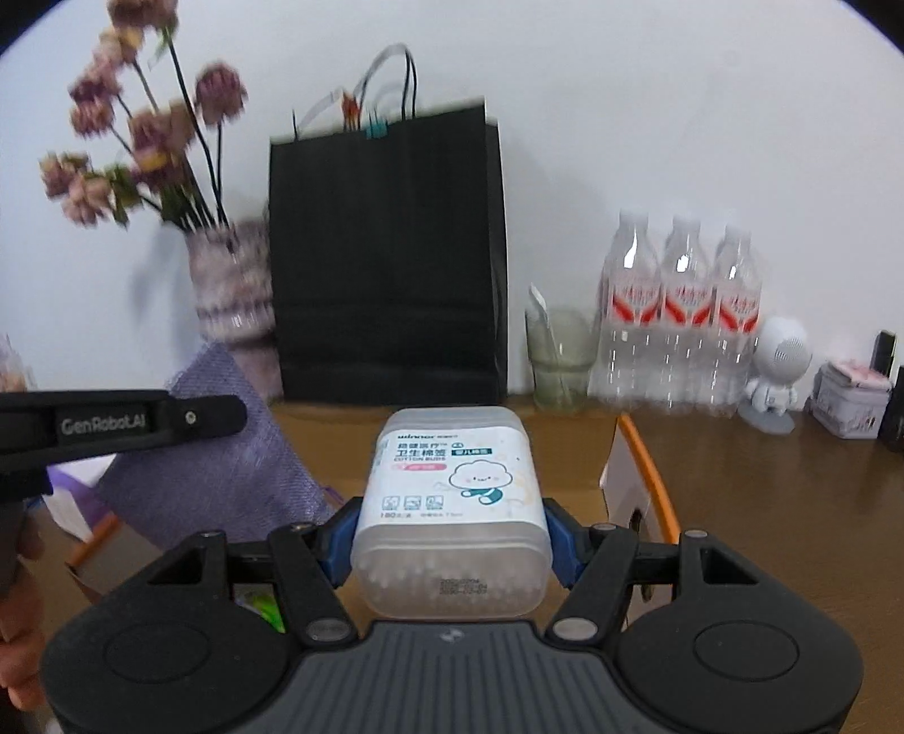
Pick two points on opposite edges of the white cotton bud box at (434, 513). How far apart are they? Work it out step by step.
True size ≈ 4.8 cm
Opposite edges: (360, 514), (543, 512)
Apparent size = sqrt((543 - 360)^2 + (514 - 512)^2) = 183 px
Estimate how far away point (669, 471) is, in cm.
35.3
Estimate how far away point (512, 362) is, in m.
0.516
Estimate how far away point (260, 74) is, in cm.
40.8
